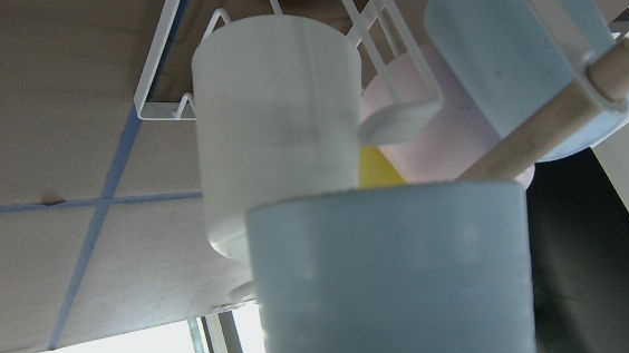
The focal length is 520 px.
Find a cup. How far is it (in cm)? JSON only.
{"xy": [395, 291], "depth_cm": 9.6}
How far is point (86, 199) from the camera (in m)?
0.417
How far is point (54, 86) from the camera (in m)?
0.303
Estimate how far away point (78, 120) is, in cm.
33.5
